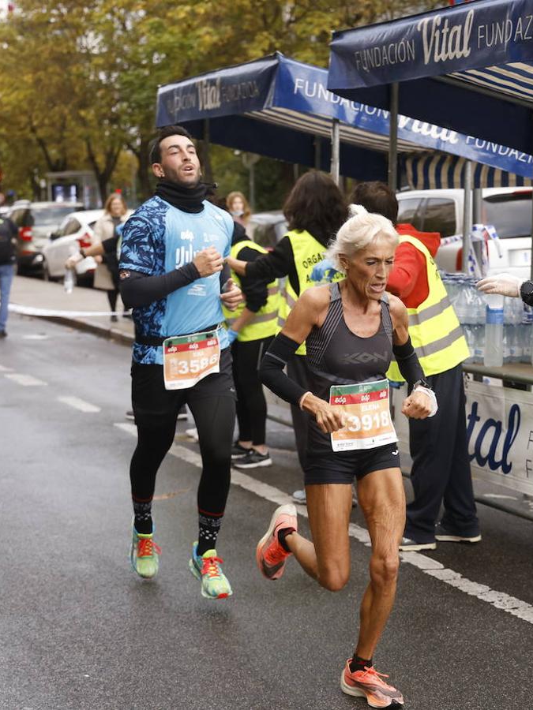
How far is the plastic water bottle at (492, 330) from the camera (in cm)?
682.8
